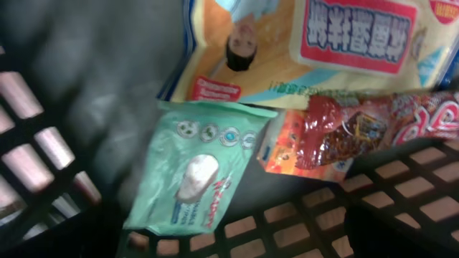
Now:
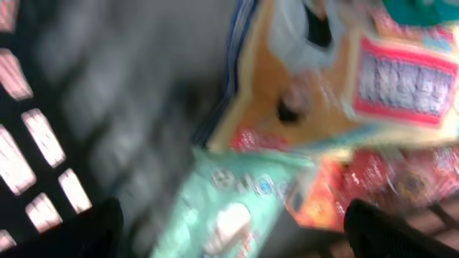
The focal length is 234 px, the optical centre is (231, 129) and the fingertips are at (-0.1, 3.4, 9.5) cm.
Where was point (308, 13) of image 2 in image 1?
out of view
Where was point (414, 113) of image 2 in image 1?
[367, 58]
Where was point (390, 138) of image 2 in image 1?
[344, 84]
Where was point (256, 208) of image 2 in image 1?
[223, 157]
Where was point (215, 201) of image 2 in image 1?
[182, 150]
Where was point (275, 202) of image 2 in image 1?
[241, 151]
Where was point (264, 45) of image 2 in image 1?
out of view
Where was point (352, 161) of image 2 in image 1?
[307, 108]
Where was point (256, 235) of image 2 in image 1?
[226, 182]
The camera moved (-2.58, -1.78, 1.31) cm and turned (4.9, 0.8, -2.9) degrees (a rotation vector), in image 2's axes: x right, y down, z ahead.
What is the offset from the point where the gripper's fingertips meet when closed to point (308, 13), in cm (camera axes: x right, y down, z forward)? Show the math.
In image 1: out of view, so can't triangulate
Depth by eye ≈ 11.6 cm
Right of the camera = (x − centre x) × depth / focal length = (308 − 231) × 11.6 / 234 = 3.8 cm
Down from the camera = (y − centre y) × depth / focal length = (13 − 129) × 11.6 / 234 = -5.8 cm
From the fingertips = (right, down, depth) − fingertips = (3.8, -5.8, 11.6) − (-0.1, 3.4, 9.5) = (3.9, -9.2, 2.1) cm
Between the fingers? no
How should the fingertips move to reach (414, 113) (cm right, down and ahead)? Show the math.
In image 1: (367, 58)
Lens distortion: small
Without the rotation = (367, 58) rotated by (-4.9, -0.8, 2.9) degrees = (363, 86)
Parallax in x = 363 − 414 = -51 px
Pixels from centre = 363 − 231 = 132 px
Depth = (focal length × move right − pixels from centre × move ahead) / parallax = (234 × (-2.58) − 132 × 1.31) / (-51) = (-603.72 − 172.92) / (-51) = -776.64 / (-51) = 15.2 cm
Right of the camera ≈ 12.1 cm
Down from the camera ≈ -1.0 cm
From the fingertips = (right, down, depth) − fingertips = (12.1, -1.0, 15.2) − (-0.1, 3.4, 9.5) = (12.2, -4.4, 5.7) cm
Between the fingers? no
